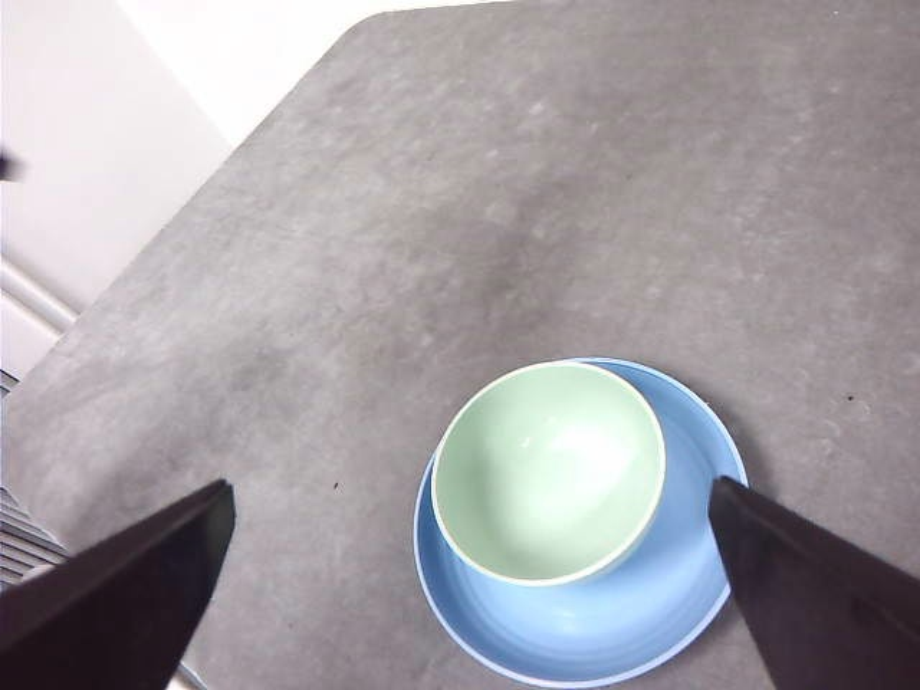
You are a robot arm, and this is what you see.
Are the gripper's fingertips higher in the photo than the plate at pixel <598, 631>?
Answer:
yes
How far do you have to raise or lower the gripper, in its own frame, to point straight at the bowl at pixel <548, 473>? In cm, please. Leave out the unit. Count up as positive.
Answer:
-15.8
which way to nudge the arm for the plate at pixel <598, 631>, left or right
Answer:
right
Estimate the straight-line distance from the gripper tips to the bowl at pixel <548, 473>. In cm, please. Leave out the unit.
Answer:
30.4
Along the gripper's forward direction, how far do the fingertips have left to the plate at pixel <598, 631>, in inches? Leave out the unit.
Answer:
6.7
